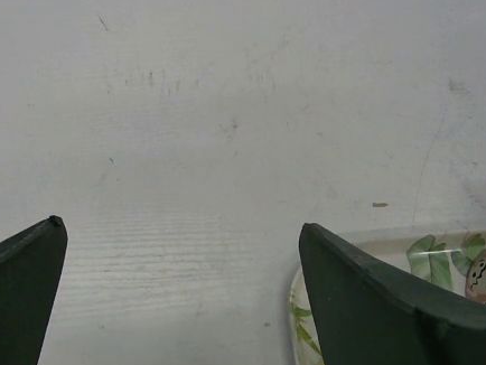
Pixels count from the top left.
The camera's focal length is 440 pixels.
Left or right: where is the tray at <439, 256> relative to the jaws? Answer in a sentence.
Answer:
Relative to the gripper, the tray at <439, 256> is on the right.
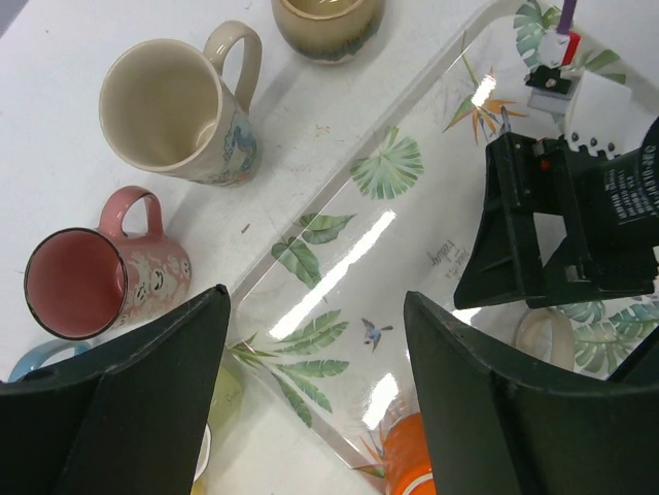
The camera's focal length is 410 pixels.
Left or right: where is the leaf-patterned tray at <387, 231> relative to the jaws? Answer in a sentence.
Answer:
Relative to the gripper, the leaf-patterned tray at <387, 231> is on the right.
